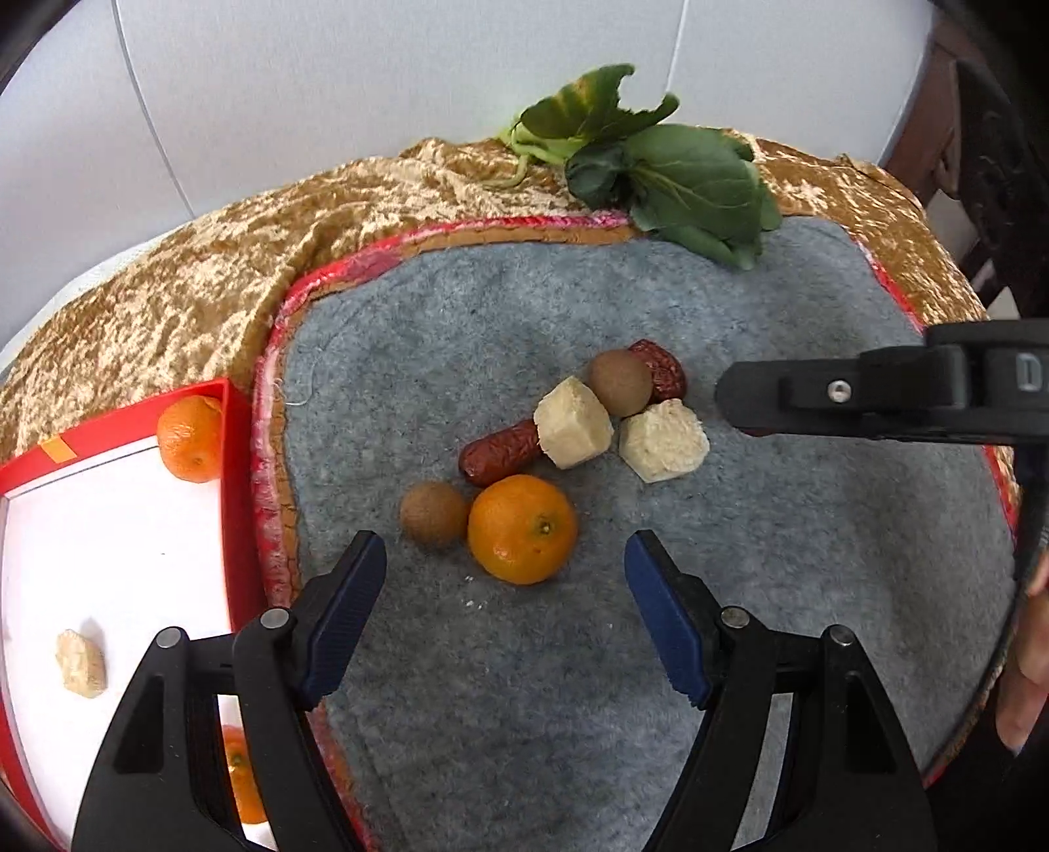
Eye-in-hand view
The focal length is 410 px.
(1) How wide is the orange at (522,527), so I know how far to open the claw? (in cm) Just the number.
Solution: 3.3
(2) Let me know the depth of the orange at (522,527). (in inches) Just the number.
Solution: 4.5
